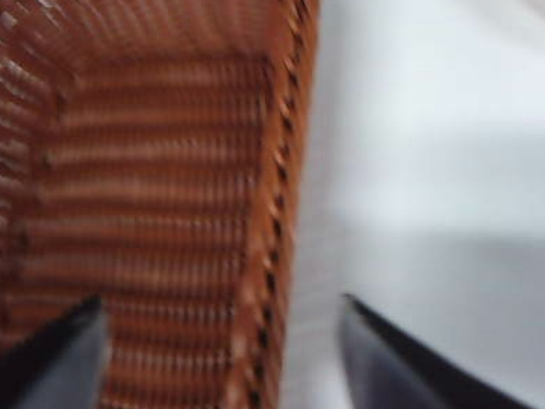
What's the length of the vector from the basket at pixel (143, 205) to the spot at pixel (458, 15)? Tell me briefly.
~18.0 cm
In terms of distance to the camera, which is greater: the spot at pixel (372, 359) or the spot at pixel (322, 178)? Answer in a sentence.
That would be the spot at pixel (322, 178).
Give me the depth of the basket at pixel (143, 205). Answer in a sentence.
I'd estimate 30.8 cm.
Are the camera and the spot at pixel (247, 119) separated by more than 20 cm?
Yes.
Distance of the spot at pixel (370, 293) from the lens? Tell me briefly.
Around 28.3 cm.
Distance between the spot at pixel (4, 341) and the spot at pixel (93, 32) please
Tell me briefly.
Somewhere around 16.6 cm.
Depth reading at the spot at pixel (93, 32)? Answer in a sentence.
It's 32.3 cm away.
